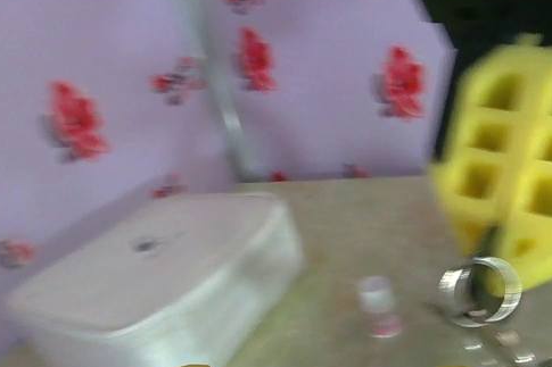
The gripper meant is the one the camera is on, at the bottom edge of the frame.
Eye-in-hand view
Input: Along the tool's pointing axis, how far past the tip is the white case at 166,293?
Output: Looks like 23.6 cm.
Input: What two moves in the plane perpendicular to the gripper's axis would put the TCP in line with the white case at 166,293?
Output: The gripper should go 13.7 cm to the left and 17.2 cm down.
